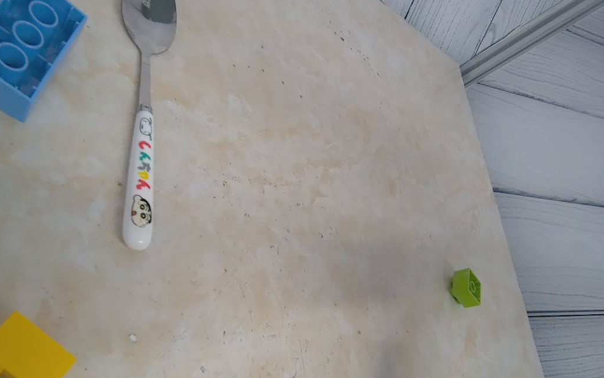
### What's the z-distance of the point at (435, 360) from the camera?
approximately 42 cm

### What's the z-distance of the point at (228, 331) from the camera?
approximately 23 cm

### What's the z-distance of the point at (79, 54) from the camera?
approximately 23 cm

